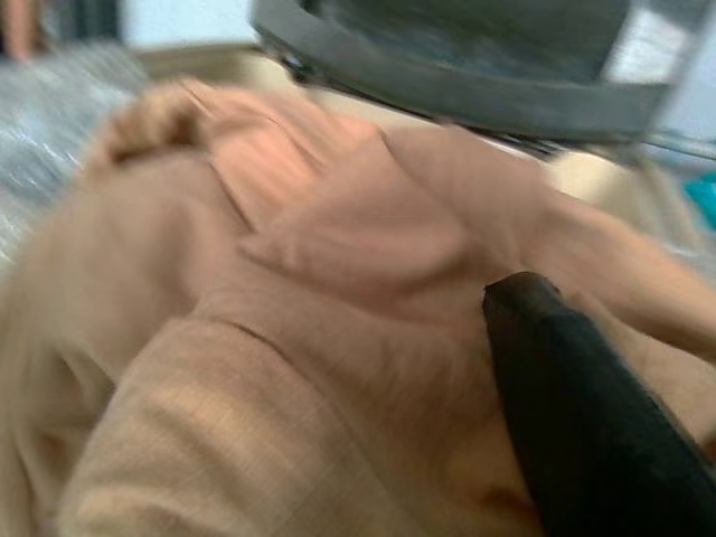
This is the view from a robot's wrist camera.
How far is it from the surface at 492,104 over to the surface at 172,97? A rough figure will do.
38 centimetres
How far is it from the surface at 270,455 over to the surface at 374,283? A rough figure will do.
4 centimetres
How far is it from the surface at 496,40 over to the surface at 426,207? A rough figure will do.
41 centimetres
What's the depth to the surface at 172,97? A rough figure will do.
15 centimetres
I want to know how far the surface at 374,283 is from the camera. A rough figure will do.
9 centimetres
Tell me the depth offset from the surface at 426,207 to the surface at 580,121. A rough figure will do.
33 centimetres
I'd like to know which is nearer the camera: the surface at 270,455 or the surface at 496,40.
The surface at 270,455
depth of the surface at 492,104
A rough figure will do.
46 centimetres
